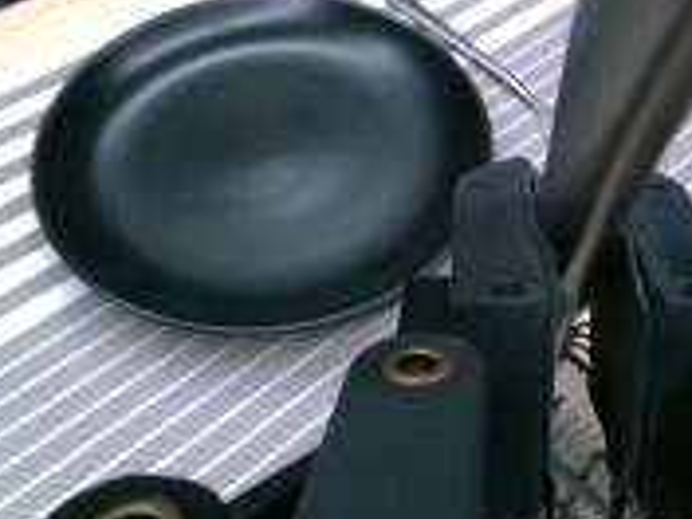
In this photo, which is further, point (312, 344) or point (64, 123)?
point (64, 123)

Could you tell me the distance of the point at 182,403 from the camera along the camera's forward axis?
369 mm

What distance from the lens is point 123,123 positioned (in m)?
0.44

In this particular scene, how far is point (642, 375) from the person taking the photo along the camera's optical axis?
0.258 ft

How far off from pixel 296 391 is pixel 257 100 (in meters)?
0.16

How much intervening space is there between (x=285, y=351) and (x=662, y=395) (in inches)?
12.14

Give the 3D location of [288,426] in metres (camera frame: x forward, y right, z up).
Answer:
(0.361, -0.021, -0.067)

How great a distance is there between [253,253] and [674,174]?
0.709ft

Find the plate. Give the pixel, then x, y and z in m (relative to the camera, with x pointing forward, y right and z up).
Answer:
[257, 159], at (0.428, -0.041, 0.050)

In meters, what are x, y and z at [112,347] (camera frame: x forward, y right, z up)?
(0.385, -0.096, -0.036)

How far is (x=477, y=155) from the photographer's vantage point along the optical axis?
0.40 meters

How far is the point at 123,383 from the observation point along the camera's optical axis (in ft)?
1.23

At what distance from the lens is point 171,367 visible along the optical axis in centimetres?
37.8

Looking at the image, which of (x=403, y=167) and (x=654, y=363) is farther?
(x=403, y=167)

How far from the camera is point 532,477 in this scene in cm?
8.2

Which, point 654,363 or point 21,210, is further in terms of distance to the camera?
point 21,210

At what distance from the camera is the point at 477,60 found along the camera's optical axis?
46.7 centimetres

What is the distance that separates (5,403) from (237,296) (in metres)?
0.10
